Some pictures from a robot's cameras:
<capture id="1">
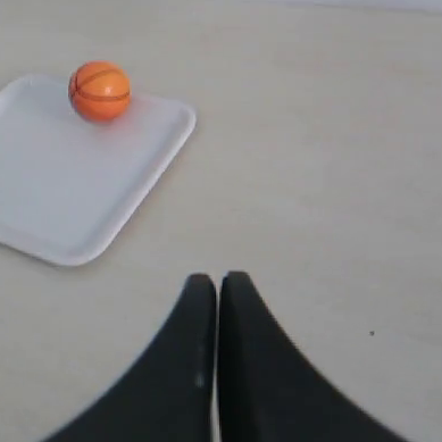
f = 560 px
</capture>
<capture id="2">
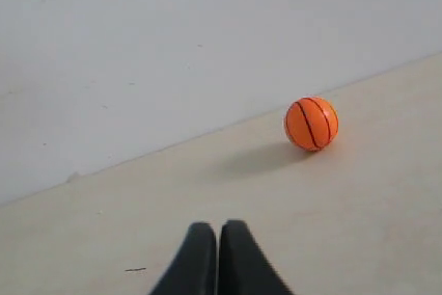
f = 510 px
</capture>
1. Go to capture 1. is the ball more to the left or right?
left
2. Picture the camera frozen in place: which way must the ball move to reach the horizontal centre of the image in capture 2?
left
